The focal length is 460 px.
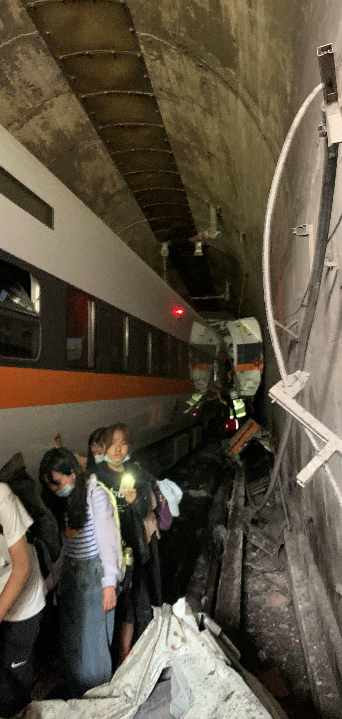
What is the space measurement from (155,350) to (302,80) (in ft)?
13.7

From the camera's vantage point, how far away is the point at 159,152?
26.3 ft

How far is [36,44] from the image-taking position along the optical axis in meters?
5.49

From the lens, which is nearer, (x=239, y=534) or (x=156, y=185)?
(x=239, y=534)

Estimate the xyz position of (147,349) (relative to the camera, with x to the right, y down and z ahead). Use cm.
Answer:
(-32, -14, 630)

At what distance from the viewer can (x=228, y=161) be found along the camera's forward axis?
268 inches

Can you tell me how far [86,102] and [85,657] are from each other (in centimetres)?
673

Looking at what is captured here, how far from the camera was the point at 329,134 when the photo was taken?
5.24 ft

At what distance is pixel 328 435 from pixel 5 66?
5.94m

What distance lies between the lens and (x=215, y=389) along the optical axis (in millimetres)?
12930

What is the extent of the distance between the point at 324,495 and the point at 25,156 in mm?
3101

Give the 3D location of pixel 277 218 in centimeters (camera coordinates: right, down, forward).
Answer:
(127, -168, 550)

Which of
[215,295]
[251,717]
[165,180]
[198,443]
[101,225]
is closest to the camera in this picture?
[251,717]

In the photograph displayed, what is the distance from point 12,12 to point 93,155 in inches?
111

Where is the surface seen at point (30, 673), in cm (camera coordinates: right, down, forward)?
(-73, 163, 241)

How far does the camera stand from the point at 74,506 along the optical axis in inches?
102

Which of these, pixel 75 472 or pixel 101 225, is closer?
pixel 75 472

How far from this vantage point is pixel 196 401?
1012 cm

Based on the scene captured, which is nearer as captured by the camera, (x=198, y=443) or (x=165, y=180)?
(x=165, y=180)

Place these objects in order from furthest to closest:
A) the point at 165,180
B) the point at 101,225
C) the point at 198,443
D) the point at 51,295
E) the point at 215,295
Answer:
the point at 215,295
the point at 198,443
the point at 165,180
the point at 101,225
the point at 51,295

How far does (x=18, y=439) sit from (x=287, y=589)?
3164 mm

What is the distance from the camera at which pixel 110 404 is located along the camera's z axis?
466cm

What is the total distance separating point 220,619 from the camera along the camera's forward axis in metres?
3.90
